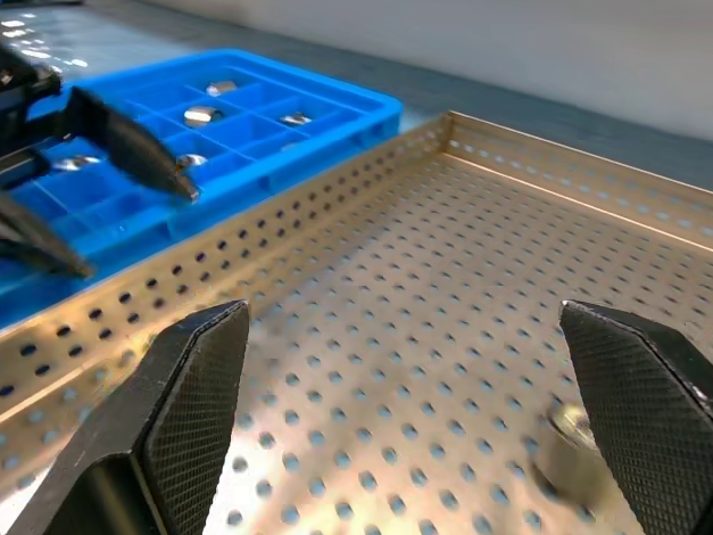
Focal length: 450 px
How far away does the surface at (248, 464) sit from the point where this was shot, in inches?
7.3

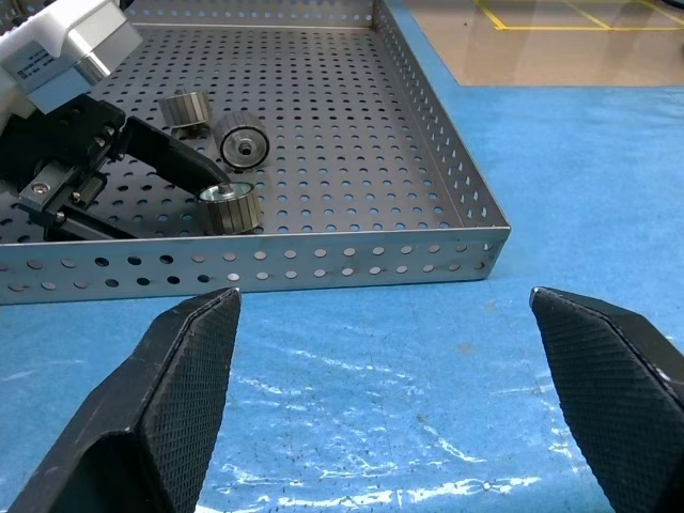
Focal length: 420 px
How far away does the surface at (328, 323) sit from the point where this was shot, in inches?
8.3

